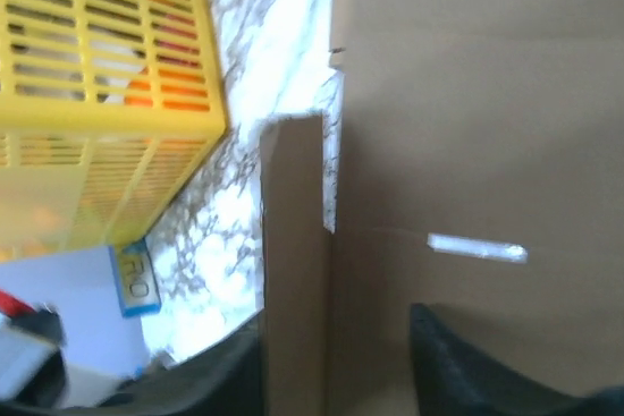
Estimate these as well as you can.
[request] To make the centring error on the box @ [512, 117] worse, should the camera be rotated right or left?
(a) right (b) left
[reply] b
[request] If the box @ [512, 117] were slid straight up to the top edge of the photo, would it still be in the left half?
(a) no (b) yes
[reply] a
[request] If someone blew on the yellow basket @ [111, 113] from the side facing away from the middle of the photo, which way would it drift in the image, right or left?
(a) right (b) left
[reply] a
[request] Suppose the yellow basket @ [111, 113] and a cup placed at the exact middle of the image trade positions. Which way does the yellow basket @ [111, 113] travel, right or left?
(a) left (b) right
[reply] b
